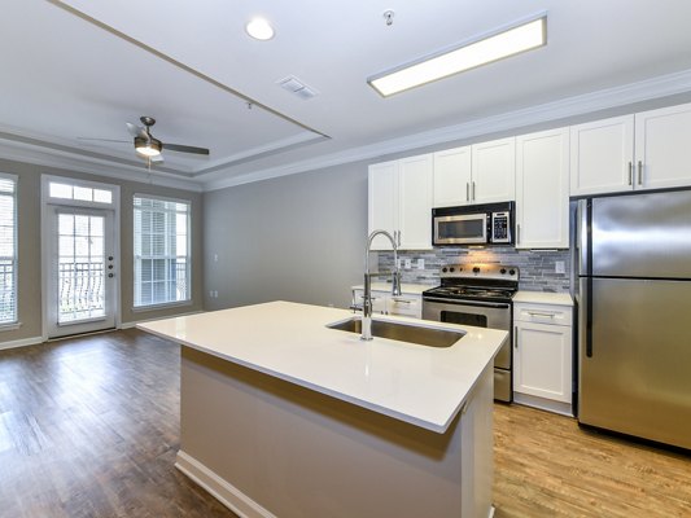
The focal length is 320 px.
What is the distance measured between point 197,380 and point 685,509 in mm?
2677

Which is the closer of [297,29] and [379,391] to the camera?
[379,391]

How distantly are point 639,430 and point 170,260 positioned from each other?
660cm

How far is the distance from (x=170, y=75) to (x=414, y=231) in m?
2.66

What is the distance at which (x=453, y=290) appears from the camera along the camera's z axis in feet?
10.7

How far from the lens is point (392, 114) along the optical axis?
324 cm

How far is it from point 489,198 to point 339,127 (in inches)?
68.2

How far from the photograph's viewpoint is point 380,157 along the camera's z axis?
4135 mm

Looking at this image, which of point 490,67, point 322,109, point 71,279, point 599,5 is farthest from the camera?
point 71,279

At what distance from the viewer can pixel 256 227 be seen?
5575 mm

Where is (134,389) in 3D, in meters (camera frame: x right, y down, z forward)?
(-2.02, 1.24, 3.01)

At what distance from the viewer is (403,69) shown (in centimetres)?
228

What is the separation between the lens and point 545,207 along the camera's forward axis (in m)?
2.85

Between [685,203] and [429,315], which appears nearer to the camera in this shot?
[685,203]

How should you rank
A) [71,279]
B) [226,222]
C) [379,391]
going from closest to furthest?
1. [379,391]
2. [71,279]
3. [226,222]

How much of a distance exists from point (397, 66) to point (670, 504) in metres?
3.02

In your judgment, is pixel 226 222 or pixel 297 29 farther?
pixel 226 222

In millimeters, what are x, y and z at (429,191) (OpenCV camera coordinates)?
(872, -710, 3391)

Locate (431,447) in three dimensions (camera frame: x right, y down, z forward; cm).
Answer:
(29, 64, 110)

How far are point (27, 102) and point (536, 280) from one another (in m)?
5.30

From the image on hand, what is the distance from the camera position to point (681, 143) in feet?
7.70

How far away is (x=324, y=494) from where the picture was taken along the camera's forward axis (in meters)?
1.33

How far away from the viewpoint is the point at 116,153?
471 cm
